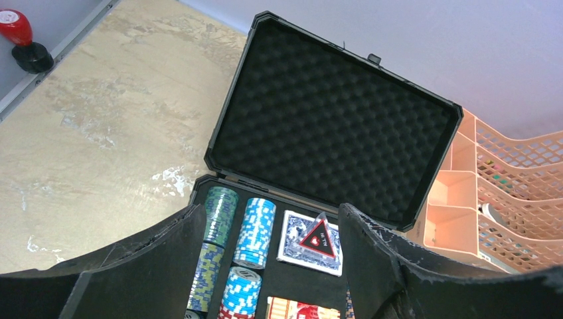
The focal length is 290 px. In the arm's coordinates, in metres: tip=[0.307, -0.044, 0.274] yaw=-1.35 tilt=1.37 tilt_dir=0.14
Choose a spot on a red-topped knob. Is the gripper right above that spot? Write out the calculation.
Red-topped knob: pixel (18, 24)
Spot straight below the gripper: (210, 270)
Offset right in the picture ≈ -0.273 m
Offset up in the picture ≈ 0.277 m
Picture right, in the arm's axes = (cos(yaw), sin(yaw)) = (cos(-1.35), sin(-1.35)) = (0.219, -0.976)
Picture up, in the arm's axes = (-sin(yaw), cos(yaw)) = (0.976, 0.219)
Move = offset right × picture right + offset up × picture up = -0.273 × (0.219, -0.976) + 0.277 × (0.976, 0.219) = (0.211, 0.327) m
New position = tip + move = (0.307, -0.044) + (0.211, 0.327) = (0.518, 0.283) m
Distance to move = √(0.211² + 0.327²) = 0.389 m
Lined up (within 0.02 m)? 0.389 ≥ 0.02, so no
